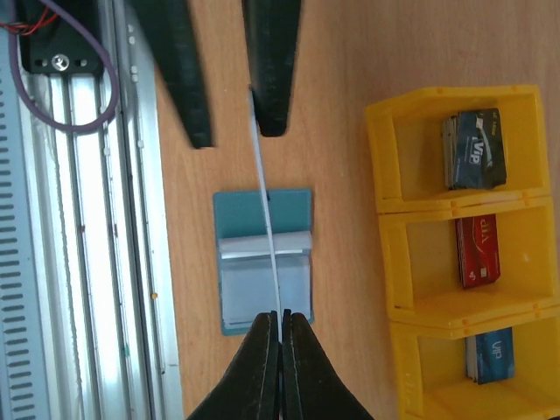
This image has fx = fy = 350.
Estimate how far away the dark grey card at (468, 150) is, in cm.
39.8
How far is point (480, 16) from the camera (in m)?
0.436
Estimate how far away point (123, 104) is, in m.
0.354
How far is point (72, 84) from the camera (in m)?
0.343
